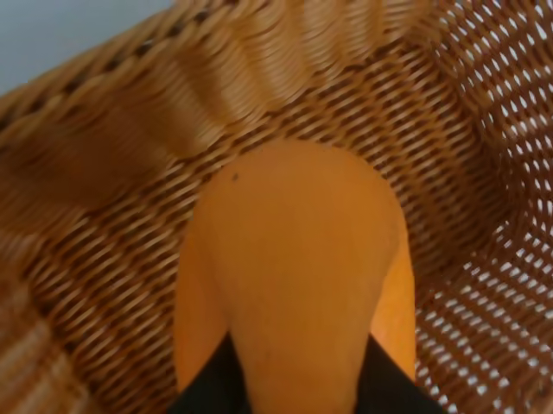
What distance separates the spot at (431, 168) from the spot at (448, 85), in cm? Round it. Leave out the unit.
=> 4
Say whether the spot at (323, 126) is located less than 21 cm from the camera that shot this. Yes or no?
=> No.
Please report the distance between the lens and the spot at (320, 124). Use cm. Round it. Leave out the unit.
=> 27
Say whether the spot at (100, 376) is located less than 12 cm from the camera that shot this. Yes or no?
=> No.
